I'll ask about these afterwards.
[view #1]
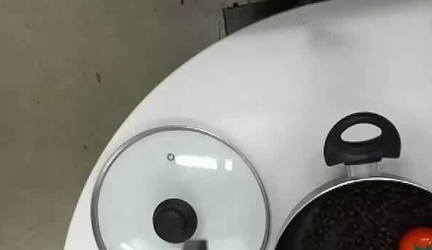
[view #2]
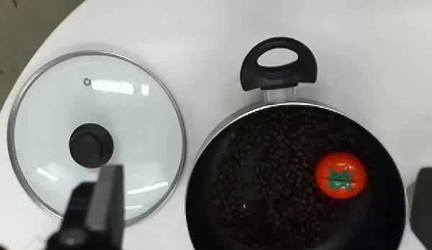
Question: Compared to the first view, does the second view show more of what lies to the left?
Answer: no

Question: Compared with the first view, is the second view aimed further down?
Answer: yes

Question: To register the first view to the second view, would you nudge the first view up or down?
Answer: up

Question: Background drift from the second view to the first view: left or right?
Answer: right

